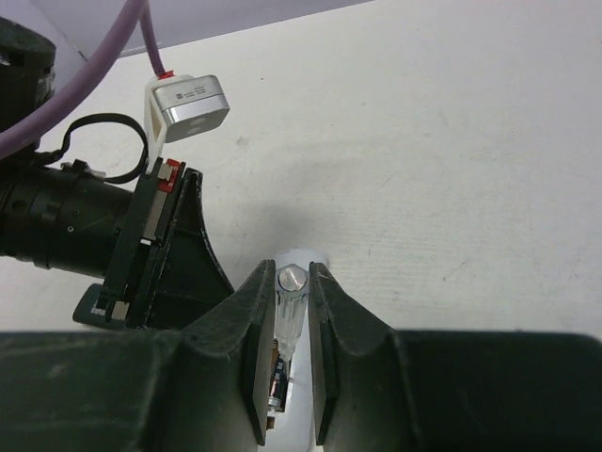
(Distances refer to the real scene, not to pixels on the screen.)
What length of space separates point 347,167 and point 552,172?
0.16 meters

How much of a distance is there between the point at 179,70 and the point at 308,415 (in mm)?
558

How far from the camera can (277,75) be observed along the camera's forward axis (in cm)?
47.7

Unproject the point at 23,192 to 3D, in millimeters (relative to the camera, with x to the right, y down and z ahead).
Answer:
(-144, -17, 192)

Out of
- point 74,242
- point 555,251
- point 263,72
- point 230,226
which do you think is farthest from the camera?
point 263,72

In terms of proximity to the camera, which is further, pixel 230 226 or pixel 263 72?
pixel 263 72

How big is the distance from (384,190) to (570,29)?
0.24 metres

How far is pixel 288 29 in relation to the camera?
540 mm

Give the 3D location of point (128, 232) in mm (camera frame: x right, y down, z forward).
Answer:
(-90, 4, 195)

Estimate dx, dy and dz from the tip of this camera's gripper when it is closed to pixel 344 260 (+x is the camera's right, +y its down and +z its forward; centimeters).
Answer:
(3.8, 0.9, 13.8)

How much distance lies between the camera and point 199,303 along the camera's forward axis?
0.736 ft

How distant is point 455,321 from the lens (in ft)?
0.76

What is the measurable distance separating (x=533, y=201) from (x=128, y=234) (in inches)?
10.43

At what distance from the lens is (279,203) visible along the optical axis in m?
0.35

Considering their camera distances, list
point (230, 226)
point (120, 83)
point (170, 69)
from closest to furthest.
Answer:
point (230, 226)
point (170, 69)
point (120, 83)

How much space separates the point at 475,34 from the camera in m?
0.38

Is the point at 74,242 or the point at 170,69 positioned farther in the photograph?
the point at 170,69

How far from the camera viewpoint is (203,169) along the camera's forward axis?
0.42 metres

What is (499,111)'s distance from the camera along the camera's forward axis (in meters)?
0.32

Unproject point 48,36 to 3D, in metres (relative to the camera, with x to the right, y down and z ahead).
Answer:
(-0.506, -0.381, 0.740)

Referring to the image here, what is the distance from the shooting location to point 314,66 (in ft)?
1.51

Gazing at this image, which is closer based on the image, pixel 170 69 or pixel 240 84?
pixel 240 84

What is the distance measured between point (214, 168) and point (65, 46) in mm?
617

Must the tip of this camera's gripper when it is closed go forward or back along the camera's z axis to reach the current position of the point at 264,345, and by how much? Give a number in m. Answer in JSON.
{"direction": "back", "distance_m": 0.060}

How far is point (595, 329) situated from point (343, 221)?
176 mm

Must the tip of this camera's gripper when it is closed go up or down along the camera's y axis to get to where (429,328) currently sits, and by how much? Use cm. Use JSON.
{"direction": "down", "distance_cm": 4.8}

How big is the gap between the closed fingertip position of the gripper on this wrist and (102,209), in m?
0.12
